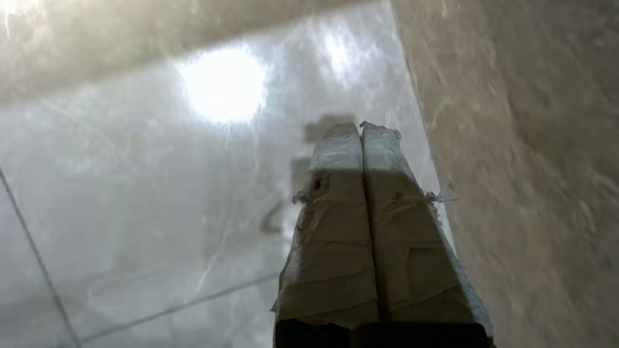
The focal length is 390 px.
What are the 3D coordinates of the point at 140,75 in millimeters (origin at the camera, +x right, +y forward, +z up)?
(-222, 524, 130)

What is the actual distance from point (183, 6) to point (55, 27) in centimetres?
16.2

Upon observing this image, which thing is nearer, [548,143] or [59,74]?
[548,143]

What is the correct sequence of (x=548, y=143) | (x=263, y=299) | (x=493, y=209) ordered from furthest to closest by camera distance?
(x=263, y=299) → (x=493, y=209) → (x=548, y=143)

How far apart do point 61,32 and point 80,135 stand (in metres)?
0.133

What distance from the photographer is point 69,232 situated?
1.794 ft

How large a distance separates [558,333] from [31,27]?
707mm

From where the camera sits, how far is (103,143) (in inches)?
20.99

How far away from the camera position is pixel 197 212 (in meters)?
0.558

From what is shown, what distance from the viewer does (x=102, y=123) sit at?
20.82 inches

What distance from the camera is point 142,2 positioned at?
510 millimetres

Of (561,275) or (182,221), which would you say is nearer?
(561,275)

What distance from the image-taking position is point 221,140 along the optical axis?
0.546m

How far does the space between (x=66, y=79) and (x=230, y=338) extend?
0.422 m

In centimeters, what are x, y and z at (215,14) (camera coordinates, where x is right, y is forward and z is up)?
(-12.4, 52.1, 21.3)

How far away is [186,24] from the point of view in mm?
519

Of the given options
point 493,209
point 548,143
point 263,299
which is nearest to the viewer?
point 548,143

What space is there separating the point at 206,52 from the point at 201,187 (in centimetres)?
18.3

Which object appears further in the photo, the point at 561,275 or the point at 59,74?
the point at 59,74

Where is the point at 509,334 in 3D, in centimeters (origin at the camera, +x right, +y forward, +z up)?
(26.3, 50.7, -21.1)

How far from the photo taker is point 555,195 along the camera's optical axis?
0.324 m

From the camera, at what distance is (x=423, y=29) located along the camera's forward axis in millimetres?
465

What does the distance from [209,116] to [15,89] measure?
24.5cm
